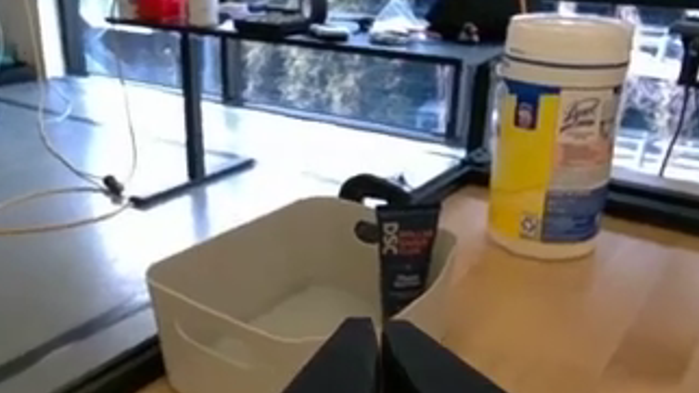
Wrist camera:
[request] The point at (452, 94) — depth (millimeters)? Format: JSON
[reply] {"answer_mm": 3557}
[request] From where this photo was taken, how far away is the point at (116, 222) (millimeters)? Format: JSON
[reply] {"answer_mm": 2761}
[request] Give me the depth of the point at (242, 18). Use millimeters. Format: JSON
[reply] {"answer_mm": 2438}
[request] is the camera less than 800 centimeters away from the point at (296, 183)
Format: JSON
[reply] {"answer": true}
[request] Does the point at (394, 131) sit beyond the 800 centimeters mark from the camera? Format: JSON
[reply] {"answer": false}
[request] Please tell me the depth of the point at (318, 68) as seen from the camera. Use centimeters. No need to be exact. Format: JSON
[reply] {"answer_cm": 392}
